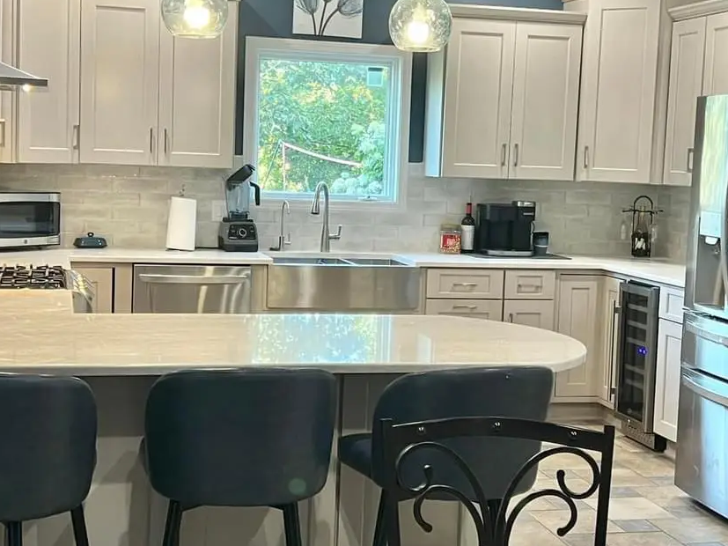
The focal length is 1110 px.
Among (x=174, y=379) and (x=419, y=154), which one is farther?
(x=419, y=154)

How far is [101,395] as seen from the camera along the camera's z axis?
3.11 meters

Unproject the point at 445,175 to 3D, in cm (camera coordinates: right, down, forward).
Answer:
(47, -56, 631)

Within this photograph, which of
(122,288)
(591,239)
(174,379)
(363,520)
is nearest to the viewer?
(174,379)

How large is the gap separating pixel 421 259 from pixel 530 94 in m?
1.16

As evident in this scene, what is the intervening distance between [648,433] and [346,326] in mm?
2719

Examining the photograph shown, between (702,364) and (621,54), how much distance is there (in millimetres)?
2245

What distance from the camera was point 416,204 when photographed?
260 inches

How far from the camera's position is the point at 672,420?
5531mm

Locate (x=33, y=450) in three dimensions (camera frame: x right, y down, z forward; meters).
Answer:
(-0.77, 0.41, 2.60)

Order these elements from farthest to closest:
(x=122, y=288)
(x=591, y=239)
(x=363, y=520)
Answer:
1. (x=591, y=239)
2. (x=122, y=288)
3. (x=363, y=520)

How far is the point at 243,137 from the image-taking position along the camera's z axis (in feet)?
20.7

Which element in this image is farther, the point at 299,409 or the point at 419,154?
the point at 419,154

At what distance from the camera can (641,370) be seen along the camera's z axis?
5.78 metres

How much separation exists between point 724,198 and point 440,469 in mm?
2243

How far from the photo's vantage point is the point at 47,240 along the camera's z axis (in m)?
5.76

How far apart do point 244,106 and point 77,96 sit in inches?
40.1

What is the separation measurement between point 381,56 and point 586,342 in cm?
203

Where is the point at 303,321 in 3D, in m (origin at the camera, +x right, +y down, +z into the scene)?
(-0.20, 0.16, 3.70)

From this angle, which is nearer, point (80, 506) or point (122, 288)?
point (80, 506)

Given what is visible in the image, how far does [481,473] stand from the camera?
2.81 meters

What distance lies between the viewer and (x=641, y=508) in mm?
4841

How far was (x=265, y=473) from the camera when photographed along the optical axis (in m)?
2.75
